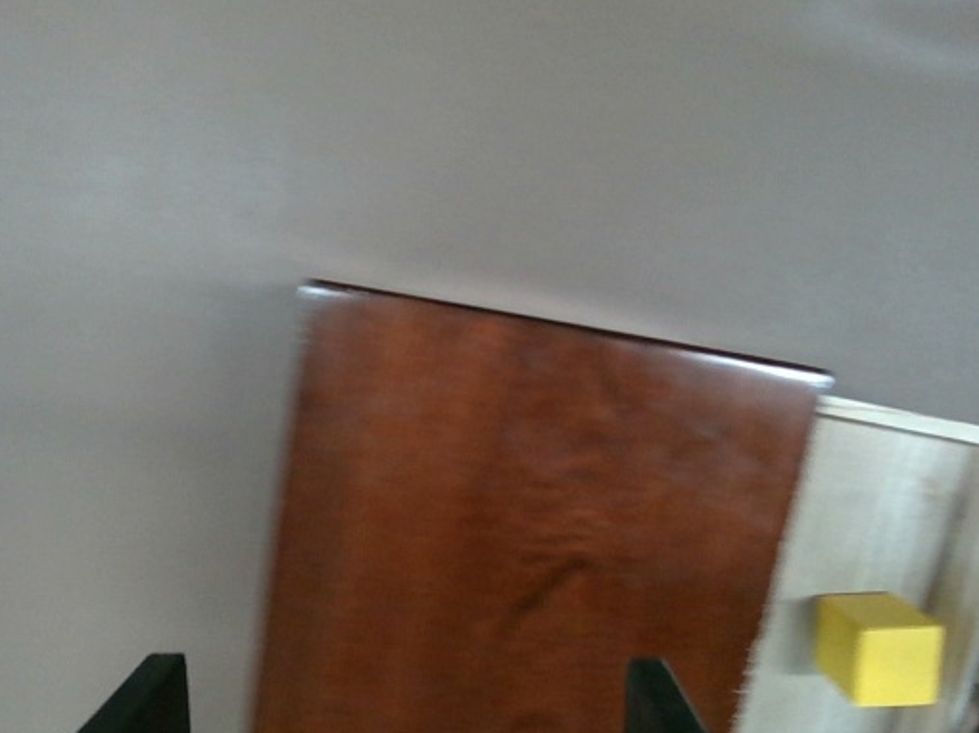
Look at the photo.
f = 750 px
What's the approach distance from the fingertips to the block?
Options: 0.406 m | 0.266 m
0.266 m
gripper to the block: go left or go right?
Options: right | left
right
